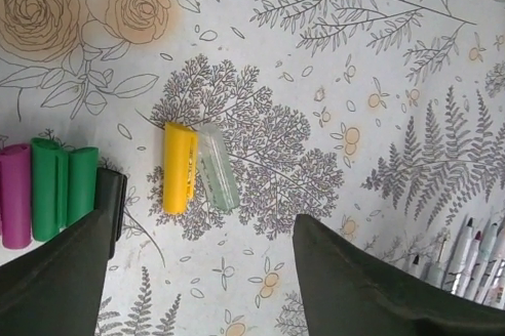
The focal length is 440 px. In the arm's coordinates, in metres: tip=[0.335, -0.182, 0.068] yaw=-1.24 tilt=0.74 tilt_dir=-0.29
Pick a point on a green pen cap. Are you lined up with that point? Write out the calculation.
Green pen cap: pixel (49, 155)
Going straight down, the gripper lands at: (142, 173)
Gap right in the picture ≈ -0.041 m
Gap up in the picture ≈ 0.016 m
Picture right, in the arm's axes = (cos(yaw), sin(yaw)) = (cos(-1.24), sin(-1.24)) = (0.325, -0.946)
Picture up, in the arm's axes = (-sin(yaw), cos(yaw)) = (0.946, 0.325)
Move = gap right · picture right + gap up · picture up = -0.041 · (0.325, -0.946) + 0.016 · (0.946, 0.325) = (0.002, 0.044) m
Goal = tip + move = (0.335, -0.182) + (0.002, 0.044) = (0.337, -0.138) m
Distance to move = √(0.002² + 0.044²) = 0.044 m
Lined up (within 0.02 m)? 0.044 ≥ 0.02, so no
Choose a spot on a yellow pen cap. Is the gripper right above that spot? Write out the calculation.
Yellow pen cap: pixel (180, 139)
Going straight down, the gripper lands at: (142, 173)
Gap right in the picture ≈ 0.014 m
Gap up in the picture ≈ 0.016 m
Picture right, in the arm's axes = (cos(yaw), sin(yaw)) = (cos(-1.24), sin(-1.24)) = (0.325, -0.946)
Picture up, in the arm's axes = (-sin(yaw), cos(yaw)) = (0.946, 0.325)
Move = gap right · picture right + gap up · picture up = 0.014 · (0.325, -0.946) + 0.016 · (0.946, 0.325) = (0.020, -0.008) m
Goal = tip + move = (0.335, -0.182) + (0.020, -0.008) = (0.355, -0.190) m
Distance to move = √(0.020² + (-0.008)²) = 0.022 m
Lined up (within 0.02 m)? 0.022 ≥ 0.02, so no
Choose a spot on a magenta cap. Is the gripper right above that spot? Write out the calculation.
Magenta cap: pixel (10, 162)
Going straight down, the gripper lands at: (142, 173)
Gap right in the picture ≈ -0.055 m
Gap up in the picture ≈ 0.015 m
Picture right, in the arm's axes = (cos(yaw), sin(yaw)) = (cos(-1.24), sin(-1.24)) = (0.325, -0.946)
Picture up, in the arm's axes = (-sin(yaw), cos(yaw)) = (0.946, 0.325)
Move = gap right · picture right + gap up · picture up = -0.055 · (0.325, -0.946) + 0.015 · (0.946, 0.325) = (-0.004, 0.057) m
Goal = tip + move = (0.335, -0.182) + (-0.004, 0.057) = (0.331, -0.125) m
Distance to move = √((-0.004)² + 0.057²) = 0.057 m
Lined up (within 0.02 m)? 0.057 ≥ 0.02, so no
